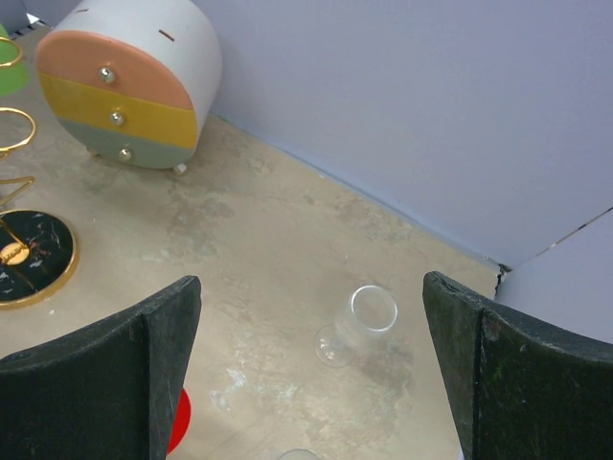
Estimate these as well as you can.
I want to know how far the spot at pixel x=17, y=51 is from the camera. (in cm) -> 36.7
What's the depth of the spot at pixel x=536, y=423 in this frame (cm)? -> 7.4
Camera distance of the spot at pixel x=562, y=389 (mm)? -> 66
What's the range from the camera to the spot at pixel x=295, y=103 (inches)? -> 27.9
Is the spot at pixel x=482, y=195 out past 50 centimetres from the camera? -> Yes
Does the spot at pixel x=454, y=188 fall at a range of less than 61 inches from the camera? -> Yes
